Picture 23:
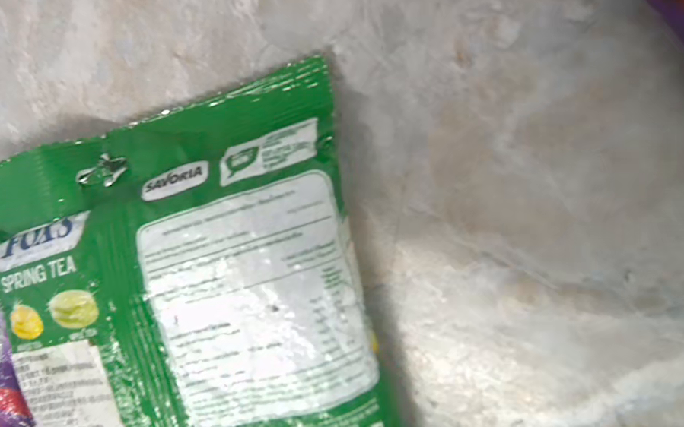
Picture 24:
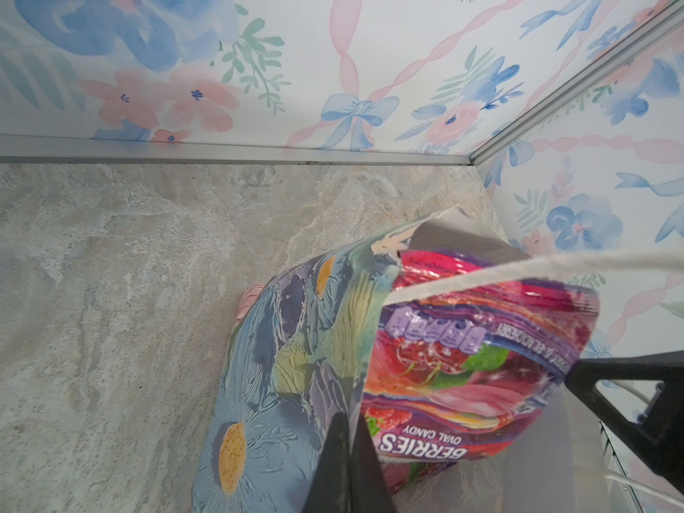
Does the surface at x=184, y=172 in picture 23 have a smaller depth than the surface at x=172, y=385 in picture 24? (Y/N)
Y
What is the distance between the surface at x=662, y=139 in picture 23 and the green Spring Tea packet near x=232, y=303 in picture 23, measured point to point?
116 mm
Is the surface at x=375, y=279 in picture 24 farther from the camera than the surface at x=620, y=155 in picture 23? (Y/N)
N
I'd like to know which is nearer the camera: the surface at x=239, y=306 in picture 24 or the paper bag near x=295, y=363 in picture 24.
the paper bag near x=295, y=363 in picture 24
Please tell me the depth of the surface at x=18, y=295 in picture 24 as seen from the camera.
246 mm
